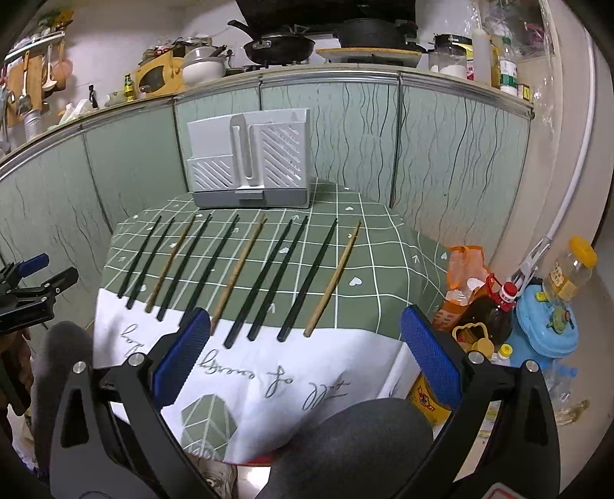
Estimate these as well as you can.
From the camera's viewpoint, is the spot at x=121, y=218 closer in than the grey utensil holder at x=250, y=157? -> No
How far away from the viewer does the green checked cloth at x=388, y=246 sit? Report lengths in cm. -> 33.2 cm
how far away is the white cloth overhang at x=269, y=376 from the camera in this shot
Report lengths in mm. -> 182 mm
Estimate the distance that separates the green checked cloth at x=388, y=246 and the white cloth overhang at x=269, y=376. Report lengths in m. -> 0.243 m
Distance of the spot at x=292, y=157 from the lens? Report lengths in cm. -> 38.8 cm
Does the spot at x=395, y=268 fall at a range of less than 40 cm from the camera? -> Yes
